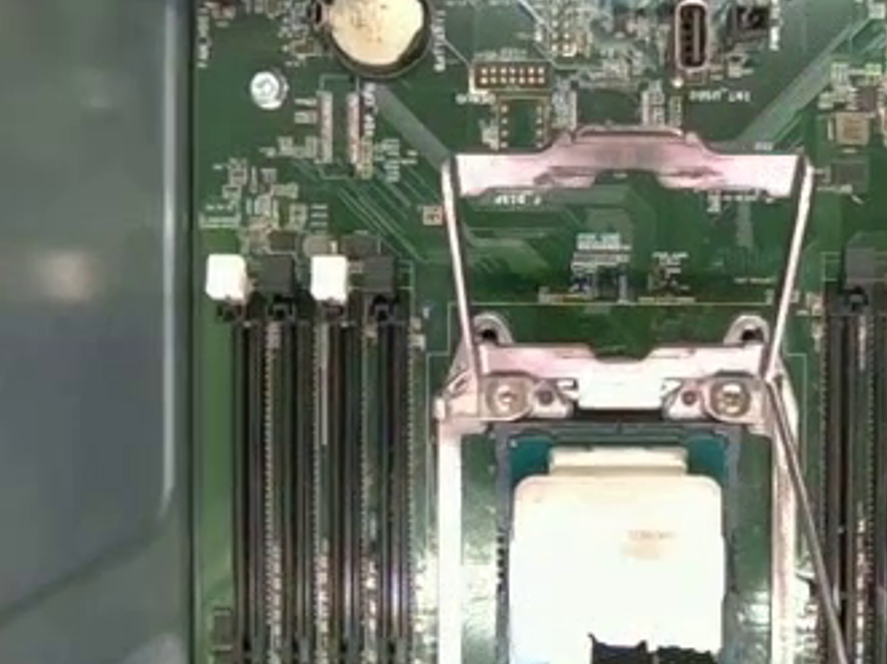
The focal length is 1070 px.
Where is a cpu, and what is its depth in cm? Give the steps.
Pixel: (620, 555)
Opposite edges: (510, 568), (724, 568)
Size in the image = 724 - 510 = 214 px
Actual size ≈ 4.4 cm
Depth = focal length · actual size / size in the image = 1070 · 4.4 / 214 = 22.0 cm
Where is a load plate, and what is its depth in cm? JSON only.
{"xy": [628, 204], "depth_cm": 22.6}
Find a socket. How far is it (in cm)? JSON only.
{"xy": [475, 437], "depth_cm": 22.4}
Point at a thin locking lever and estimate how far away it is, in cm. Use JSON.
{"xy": [821, 568], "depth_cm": 22.2}
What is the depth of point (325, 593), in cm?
22.5
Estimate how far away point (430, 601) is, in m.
0.226
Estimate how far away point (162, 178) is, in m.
0.215
